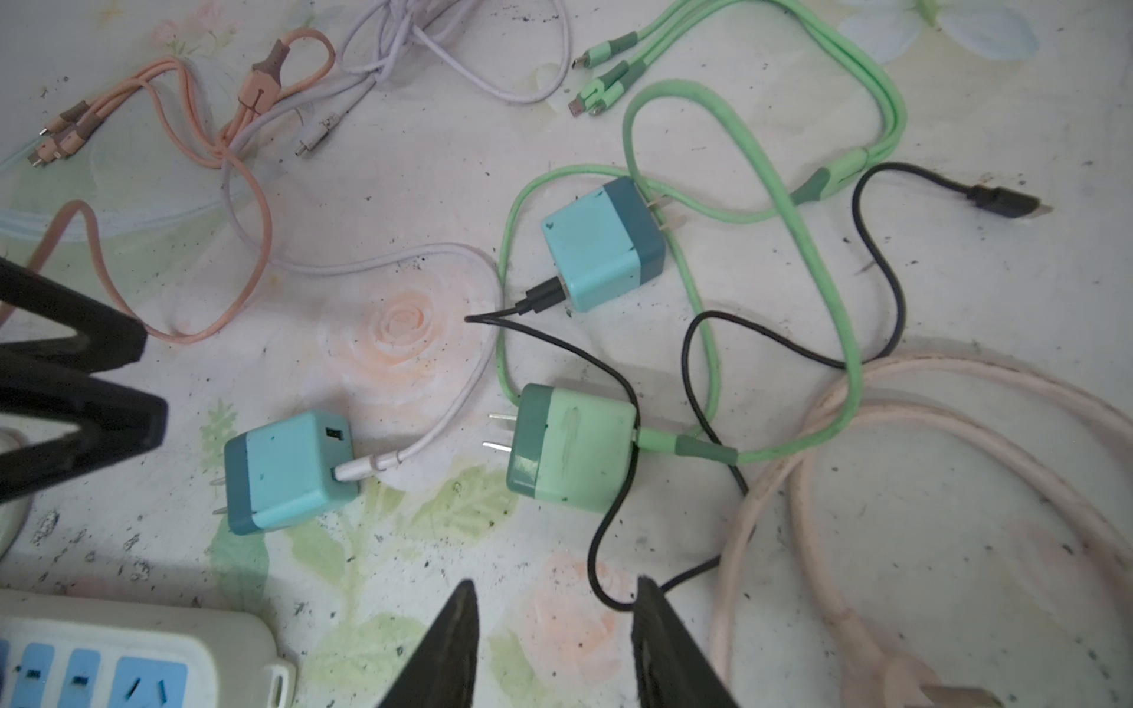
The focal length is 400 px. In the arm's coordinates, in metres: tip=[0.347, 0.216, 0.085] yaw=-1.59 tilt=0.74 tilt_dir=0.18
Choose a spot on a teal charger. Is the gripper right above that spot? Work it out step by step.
Teal charger: at (281, 461)
Spot straight below the gripper: (584, 550)
Offset right in the image ≈ -0.127 m
Offset up in the image ≈ 0.036 m
Image right, in the arm's axes = (cos(yaw), sin(yaw)) = (cos(-1.59), sin(-1.59)) = (-0.019, -1.000)
Image up, in the arm's axes = (-sin(yaw), cos(yaw)) = (1.000, -0.019)
Move = offset right · image right + offset up · image up = -0.127 · (-0.019, -1.000) + 0.036 · (1.000, -0.019) = (0.038, 0.126) m
Goal = tip + move = (0.347, 0.216) + (0.038, 0.126) = (0.385, 0.342) m
Distance to move = √(0.038² + 0.126²) = 0.132 m
Lined up (within 0.02 m)? 0.132 ≥ 0.02, so no
